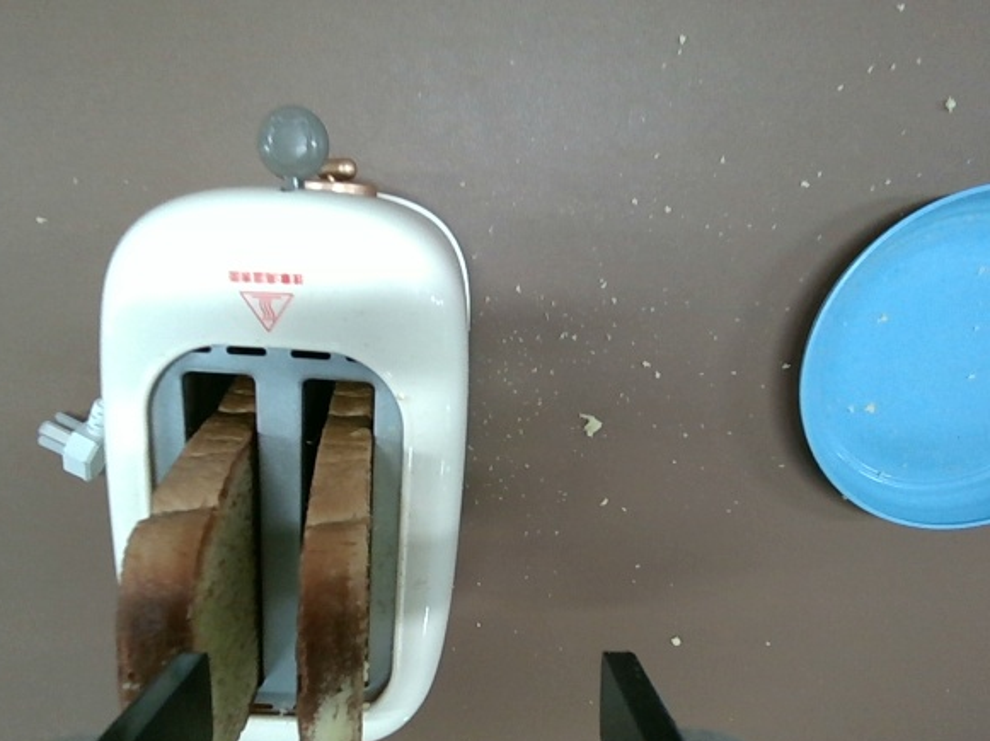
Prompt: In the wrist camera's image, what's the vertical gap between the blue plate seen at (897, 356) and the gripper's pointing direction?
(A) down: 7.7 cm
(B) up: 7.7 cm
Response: (B) up: 7.7 cm

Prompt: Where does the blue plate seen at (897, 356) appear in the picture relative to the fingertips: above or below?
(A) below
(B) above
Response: (B) above

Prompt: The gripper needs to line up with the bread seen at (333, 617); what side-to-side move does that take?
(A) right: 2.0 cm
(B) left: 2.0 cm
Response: (B) left: 2.0 cm

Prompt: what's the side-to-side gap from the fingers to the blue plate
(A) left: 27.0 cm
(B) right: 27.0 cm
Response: (B) right: 27.0 cm

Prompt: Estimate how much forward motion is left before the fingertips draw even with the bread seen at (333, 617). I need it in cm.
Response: 0.9 cm.

